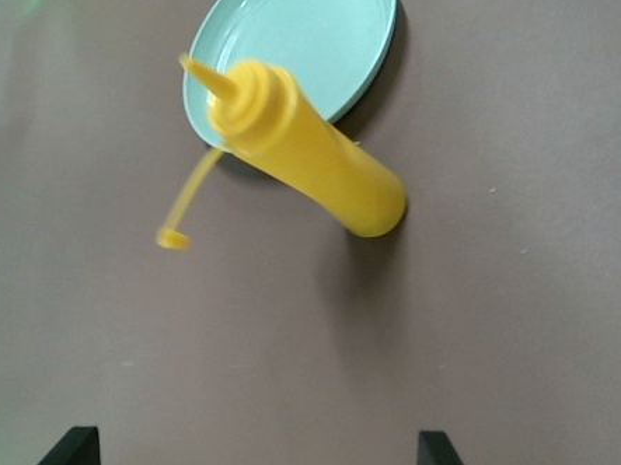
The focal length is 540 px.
[request] Compare pixel x=126, y=285 with pixel x=481, y=334: which one is closer to the camera?
[reply] pixel x=481, y=334
[request] Please report the distance between the lens and pixel x=170, y=119. Report lengths in inches.
[reply] about 20.0in
[request] What distance is pixel x=494, y=304 from the camera at in inches?
[reply] about 12.0in
[request] Report the depth value at pixel x=274, y=147. Report lengths in inches.
[reply] about 9.8in
[request] From where this photo was taken, how far away is pixel x=82, y=38 in inches?
[reply] about 25.5in
